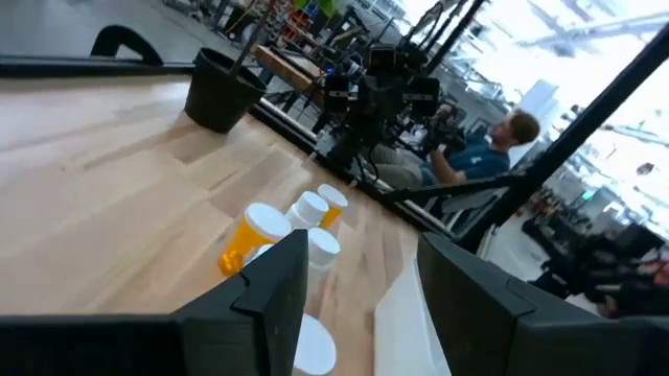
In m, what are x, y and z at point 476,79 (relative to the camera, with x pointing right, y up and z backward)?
(1.822, 1.458, -4.416)

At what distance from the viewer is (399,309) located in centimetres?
34.5

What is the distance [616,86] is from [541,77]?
427.1 centimetres

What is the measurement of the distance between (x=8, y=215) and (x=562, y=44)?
5187 mm

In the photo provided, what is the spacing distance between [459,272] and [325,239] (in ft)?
0.862

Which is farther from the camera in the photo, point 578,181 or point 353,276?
point 578,181

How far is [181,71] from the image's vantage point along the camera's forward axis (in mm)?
670

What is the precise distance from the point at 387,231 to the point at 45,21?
326.1 centimetres

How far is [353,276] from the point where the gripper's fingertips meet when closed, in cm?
35.6

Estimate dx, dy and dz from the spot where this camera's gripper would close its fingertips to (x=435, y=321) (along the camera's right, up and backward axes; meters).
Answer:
(0.016, -0.016, 0.018)

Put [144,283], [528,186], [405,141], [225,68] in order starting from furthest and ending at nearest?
[405,141]
[528,186]
[225,68]
[144,283]

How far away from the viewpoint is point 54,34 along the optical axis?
2428mm

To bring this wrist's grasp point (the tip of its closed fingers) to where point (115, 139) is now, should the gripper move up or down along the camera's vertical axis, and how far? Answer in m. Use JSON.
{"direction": "up", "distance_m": 0.077}

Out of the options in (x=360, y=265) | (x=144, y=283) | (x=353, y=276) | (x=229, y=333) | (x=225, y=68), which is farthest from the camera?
(x=225, y=68)

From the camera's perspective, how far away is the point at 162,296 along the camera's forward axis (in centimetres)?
25.8

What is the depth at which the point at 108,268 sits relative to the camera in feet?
0.819

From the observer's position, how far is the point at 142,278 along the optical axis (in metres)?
0.260

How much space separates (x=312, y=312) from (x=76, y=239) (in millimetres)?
214

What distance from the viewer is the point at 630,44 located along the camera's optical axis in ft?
12.399

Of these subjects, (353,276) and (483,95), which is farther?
(483,95)

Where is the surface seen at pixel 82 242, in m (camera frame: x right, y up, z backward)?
(-0.193, -0.039, -0.253)

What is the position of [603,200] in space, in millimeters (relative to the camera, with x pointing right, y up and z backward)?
(3247, -111, -4077)

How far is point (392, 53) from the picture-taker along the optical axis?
57.9 centimetres

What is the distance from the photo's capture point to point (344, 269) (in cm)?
45.0

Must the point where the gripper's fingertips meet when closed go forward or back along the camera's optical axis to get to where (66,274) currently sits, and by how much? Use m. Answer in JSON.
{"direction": "forward", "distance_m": 0.118}

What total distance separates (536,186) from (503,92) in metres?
4.160

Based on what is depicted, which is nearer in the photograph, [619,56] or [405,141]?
[405,141]
